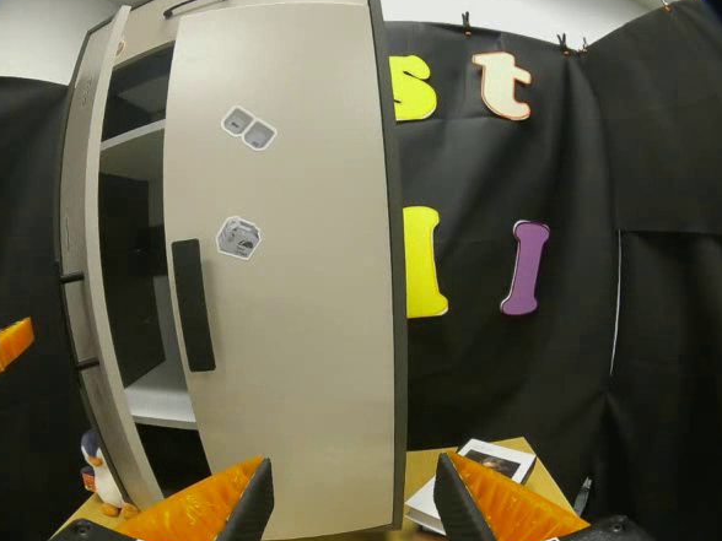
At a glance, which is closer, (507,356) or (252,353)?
(252,353)

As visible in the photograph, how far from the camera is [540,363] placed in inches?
39.85

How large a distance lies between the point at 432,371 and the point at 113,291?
0.858 metres

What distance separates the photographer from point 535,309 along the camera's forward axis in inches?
39.57

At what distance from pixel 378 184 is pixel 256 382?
252 millimetres

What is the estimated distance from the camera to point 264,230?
0.338m

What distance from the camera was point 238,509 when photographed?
0.301ft

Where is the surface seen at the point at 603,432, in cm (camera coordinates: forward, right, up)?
(96.4, 87.7, -58.8)

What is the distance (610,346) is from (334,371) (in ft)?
3.526

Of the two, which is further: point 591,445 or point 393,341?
point 591,445

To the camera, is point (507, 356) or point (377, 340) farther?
point (507, 356)

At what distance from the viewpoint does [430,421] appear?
3.375 feet

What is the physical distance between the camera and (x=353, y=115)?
0.349 metres

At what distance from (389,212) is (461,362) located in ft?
2.588

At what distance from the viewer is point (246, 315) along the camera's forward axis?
33.8 cm

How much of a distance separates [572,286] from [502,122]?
0.594 metres

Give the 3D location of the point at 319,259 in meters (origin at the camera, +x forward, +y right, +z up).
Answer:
(0.351, -0.038, 0.012)

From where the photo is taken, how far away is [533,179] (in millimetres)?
974

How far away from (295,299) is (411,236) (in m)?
0.668

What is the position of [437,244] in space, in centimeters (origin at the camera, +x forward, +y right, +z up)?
(97.7, 20.3, 8.2)

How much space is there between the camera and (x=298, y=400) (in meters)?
0.350
